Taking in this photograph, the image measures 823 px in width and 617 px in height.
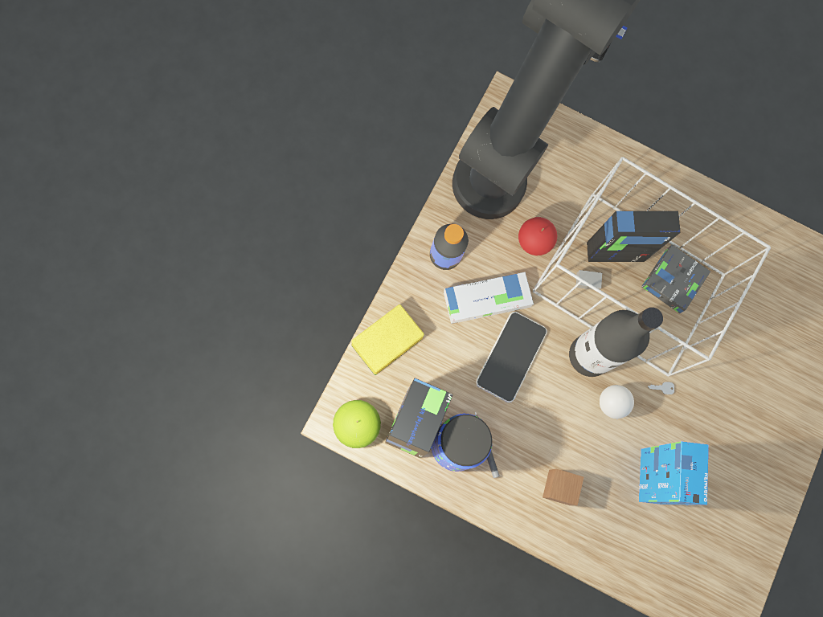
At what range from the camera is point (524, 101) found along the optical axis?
121.3 centimetres

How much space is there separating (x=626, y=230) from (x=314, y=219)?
1048 mm

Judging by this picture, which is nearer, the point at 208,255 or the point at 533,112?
the point at 533,112

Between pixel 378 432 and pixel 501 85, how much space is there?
0.69 m

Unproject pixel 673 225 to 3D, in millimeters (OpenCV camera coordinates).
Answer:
(419, -133, 1337)

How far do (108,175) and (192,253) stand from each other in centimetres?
30.5

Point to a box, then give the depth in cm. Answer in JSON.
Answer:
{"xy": [419, 418], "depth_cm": 124.2}

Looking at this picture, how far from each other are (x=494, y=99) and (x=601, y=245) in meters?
0.35

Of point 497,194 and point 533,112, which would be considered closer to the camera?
point 533,112

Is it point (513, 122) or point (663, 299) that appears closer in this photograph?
point (513, 122)

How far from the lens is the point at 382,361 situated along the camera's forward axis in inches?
54.23

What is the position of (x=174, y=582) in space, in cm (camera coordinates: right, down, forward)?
(-55.4, 64.1, 195.3)

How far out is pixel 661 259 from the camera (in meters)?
1.48

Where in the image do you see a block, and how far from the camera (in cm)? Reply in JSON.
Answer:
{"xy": [590, 278], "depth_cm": 146.2}

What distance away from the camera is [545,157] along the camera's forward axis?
5.014ft

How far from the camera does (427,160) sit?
224.7 cm

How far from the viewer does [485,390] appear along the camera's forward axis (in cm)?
141.7

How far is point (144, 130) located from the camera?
2202 millimetres

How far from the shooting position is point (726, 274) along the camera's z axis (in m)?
1.49
